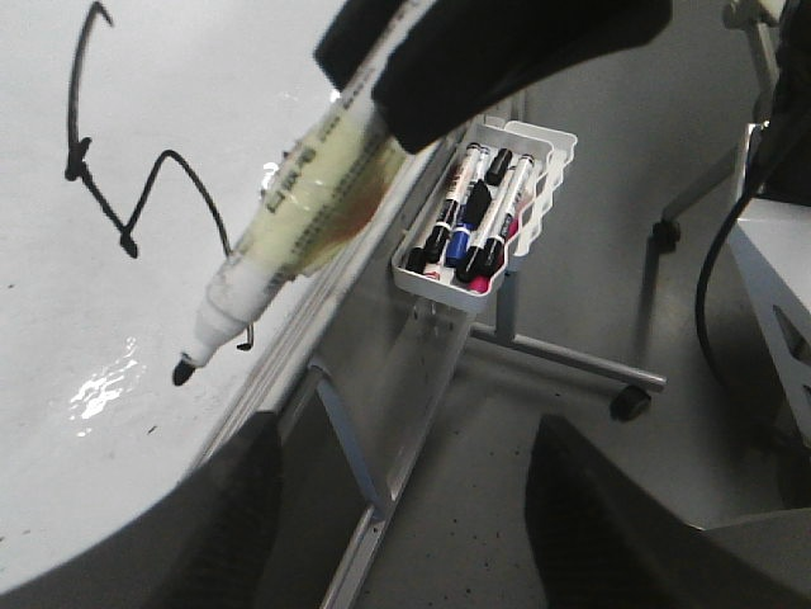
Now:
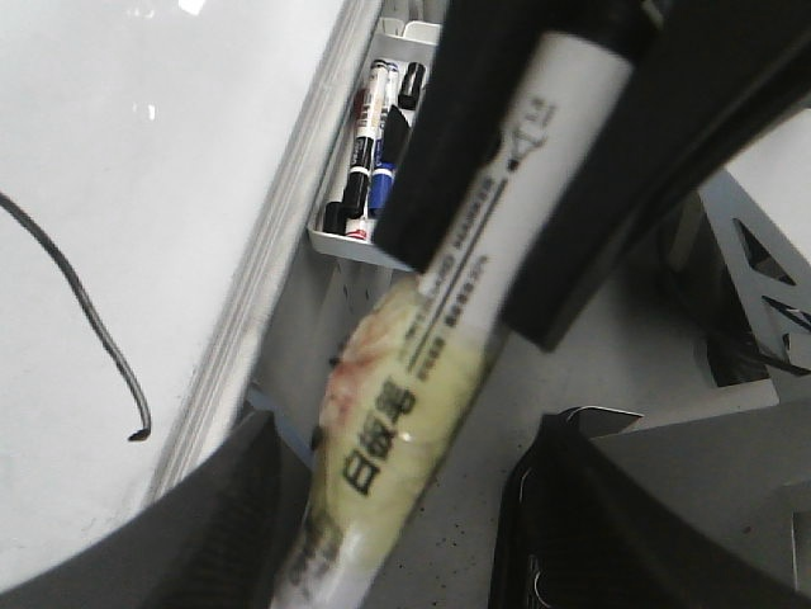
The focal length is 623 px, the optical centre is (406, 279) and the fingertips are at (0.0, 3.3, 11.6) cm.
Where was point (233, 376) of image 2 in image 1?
[314, 325]
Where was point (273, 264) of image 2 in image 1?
[356, 256]
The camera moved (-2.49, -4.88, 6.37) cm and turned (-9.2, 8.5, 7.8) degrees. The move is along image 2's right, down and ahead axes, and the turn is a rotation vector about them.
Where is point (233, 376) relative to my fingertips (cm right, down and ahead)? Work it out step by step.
In image 1: (314, 325)
Lens distortion: small
Corrected for the turn = (314, 325) rotated by (9.2, -8.5, -7.8) degrees = (217, 244)
Disparity in y = 244 − 376 = -132 px
Pixels from centre = 244 − 279 = -35 px
Depth = (focal length × move down − pixels from centre × move ahead) / disparity = (623 × (-4.88) − (-35) × 6.37) / (-132) = (-3040.24 − (-222.95)) / (-132) = -2817.29 / (-132) = 21.3 cm
Right of the camera = (x − centre x) × depth / focal length = (233 − 406) × 21.3 / 623 = -5.9 cm
Down from the camera = (y − centre y) × depth / focal length = (376 − 279) × 21.3 / 623 = 3.3 cm
From the fingertips = (right, down, depth) − fingertips = (-5.9, 3.3, 21.3) − (0.0, 3.3, 11.6) = (-5.9, 0.0, 9.7) cm
If I closed now, would that point be between the fingertips? no
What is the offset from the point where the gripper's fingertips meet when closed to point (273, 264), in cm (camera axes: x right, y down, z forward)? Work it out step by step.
In image 1: (356, 256)
Lens distortion: small
Corrected for the turn = (356, 256) rotated by (9.2, -8.5, -7.8) degrees = (250, 167)
Disparity in y = 167 − 264 = -97 px
Pixels from centre = 167 − 279 = -112 px
Depth = (focal length × move down − pixels from centre × move ahead) / disparity = (623 × (-4.88) − (-112) × 6.37) / (-97) = (-3040.24 − (-713.44)) / (-97) = -2326.8 / (-97) = 24.0 cm
Right of the camera = (x − centre x) × depth / focal length = (273 − 406) × 24.0 / 623 = -5.1 cm
Down from the camera = (y − centre y) × depth / focal length = (264 − 279) × 24.0 / 623 = -0.6 cm
From the fingertips = (right, down, depth) − fingertips = (-5.1, -0.6, 24.0) − (0.0, 3.3, 11.6) = (-5.1, -3.9, 12.4) cm
If I closed now, would that point be between the fingertips? no
